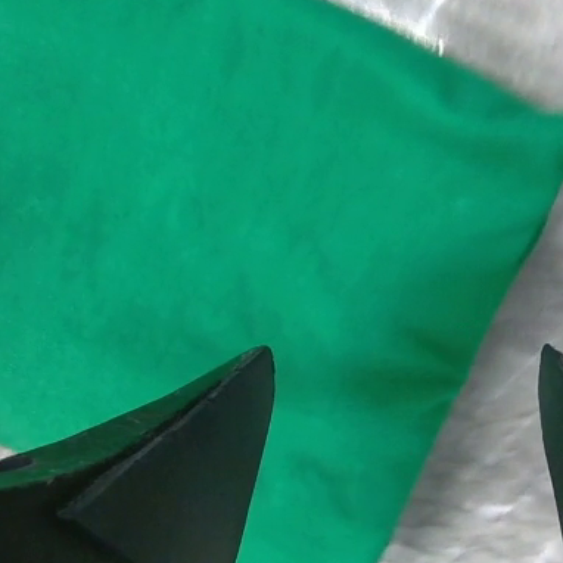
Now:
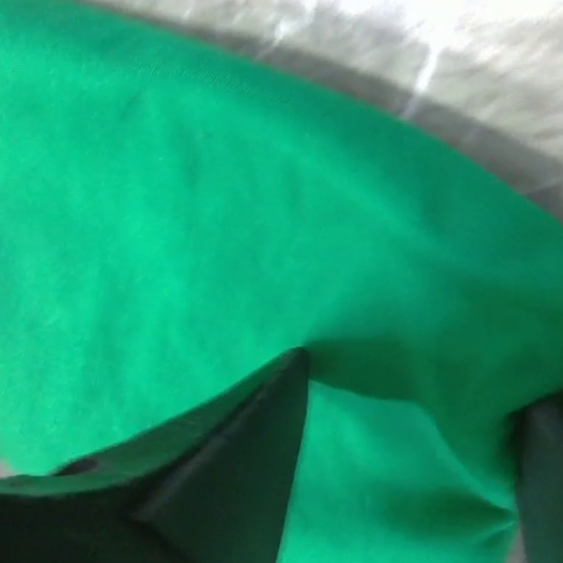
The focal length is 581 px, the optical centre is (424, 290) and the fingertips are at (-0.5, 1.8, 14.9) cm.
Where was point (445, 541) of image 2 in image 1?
[399, 408]
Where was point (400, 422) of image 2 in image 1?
[370, 305]
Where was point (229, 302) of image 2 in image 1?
[237, 183]
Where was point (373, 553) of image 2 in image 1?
[335, 419]
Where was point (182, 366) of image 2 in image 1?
[171, 249]
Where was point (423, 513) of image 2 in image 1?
[382, 383]
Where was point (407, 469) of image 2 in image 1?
[371, 344]
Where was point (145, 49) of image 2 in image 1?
out of view
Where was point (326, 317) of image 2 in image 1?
[324, 198]
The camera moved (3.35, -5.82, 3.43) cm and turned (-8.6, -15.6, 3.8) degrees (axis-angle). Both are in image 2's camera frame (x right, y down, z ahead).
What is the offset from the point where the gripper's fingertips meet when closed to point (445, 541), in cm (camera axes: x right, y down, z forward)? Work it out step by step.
In image 1: (399, 408)
Lens distortion: small
With the camera's turn undone = (399, 408) rotated by (8.6, 15.6, -3.8) degrees = (564, 317)
Shift in y = 317 - 541 = -224 px
Pixels from centre = 317 - 290 = 27 px
Depth = (focal length · move down - pixels from centre · move ahead) / shift = (581 · (-5.82) - 27 · 3.43) / (-224) = (-3381.42 - 92.61) / (-224) = -3474.03 / (-224) = 15.5 cm
Right of the camera = (x - centre x) · depth / focal length = (445 - 424) · 15.5 / 581 = 0.6 cm
Down from the camera = (y - centre y) · depth / focal length = (541 - 290) · 15.5 / 581 = 6.7 cm
From the fingertips = (right, down, depth) - fingertips = (0.6, 6.7, 15.5) - (-0.5, 1.8, 14.9) = (1.1, 4.9, 0.6) cm
Would the fingertips close on that exact spot? no
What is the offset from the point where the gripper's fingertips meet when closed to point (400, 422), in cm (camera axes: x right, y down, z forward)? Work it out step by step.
In image 1: (370, 305)
Lens distortion: small
With the camera's turn undone = (370, 305) rotated by (8.6, 15.6, -3.8) degrees = (528, 215)
Shift in y = 215 - 422 = -207 px
Pixels from centre = 215 - 290 = -75 px
Depth = (focal length · move down - pixels from centre · move ahead) / shift = (581 · (-5.82) - (-75) · 3.43) / (-207) = (-3381.42 - (-257.25)) / (-207) = -3124.17 / (-207) = 15.1 cm
Right of the camera = (x - centre x) · depth / focal length = (400 - 424) · 15.1 / 581 = -0.6 cm
Down from the camera = (y - centre y) · depth / focal length = (422 - 290) · 15.1 / 581 = 3.4 cm
From the fingertips = (right, down, depth) - fingertips = (-0.6, 3.4, 15.1) - (-0.5, 1.8, 14.9) = (-0.1, 1.6, 0.2) cm
Would the fingertips close on that exact spot? maybe
